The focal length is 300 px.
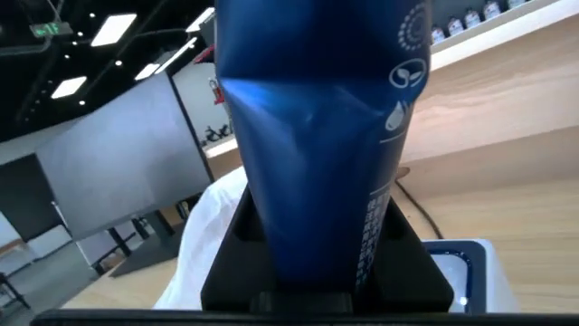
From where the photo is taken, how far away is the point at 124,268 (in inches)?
29.71

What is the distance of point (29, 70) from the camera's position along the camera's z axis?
3.66 m

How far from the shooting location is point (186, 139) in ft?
2.16

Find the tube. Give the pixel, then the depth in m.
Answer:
(316, 136), 0.049 m

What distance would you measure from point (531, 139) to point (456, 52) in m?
0.19

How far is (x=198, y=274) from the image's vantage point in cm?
41.4

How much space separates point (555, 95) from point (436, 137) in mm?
155

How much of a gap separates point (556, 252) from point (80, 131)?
2.911 ft

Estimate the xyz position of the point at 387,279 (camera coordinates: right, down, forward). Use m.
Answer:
(0.023, 0.027, 0.068)

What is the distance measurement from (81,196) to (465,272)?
86.2 cm

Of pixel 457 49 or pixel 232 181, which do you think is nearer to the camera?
pixel 457 49

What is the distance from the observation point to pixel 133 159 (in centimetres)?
70.1

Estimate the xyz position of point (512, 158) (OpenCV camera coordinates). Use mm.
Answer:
(305, -6, 406)

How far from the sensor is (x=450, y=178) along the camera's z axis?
44.0 cm

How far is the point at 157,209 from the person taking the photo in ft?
2.36

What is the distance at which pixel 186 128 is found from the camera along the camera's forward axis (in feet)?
2.14

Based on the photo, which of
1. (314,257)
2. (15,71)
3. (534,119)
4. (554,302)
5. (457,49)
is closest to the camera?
(314,257)

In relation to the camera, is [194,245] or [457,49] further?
[194,245]
